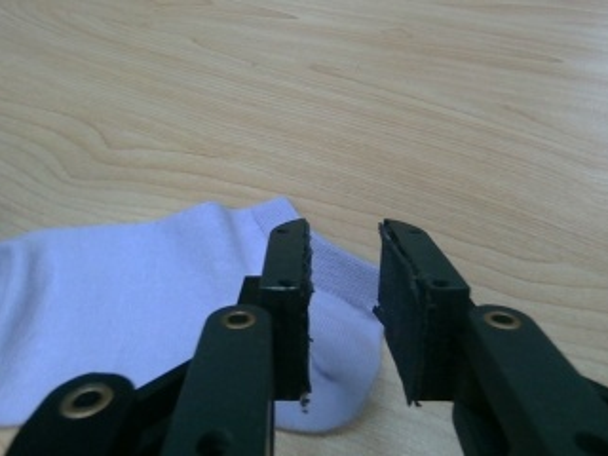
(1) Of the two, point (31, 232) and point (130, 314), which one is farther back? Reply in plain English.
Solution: Point (31, 232) is the farther one.
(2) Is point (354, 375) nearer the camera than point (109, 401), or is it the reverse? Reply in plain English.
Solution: Point (109, 401) is the nearer one.
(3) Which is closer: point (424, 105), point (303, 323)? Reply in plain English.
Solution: Closer: point (303, 323)
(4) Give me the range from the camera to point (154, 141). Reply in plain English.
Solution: Around 22.1 cm.
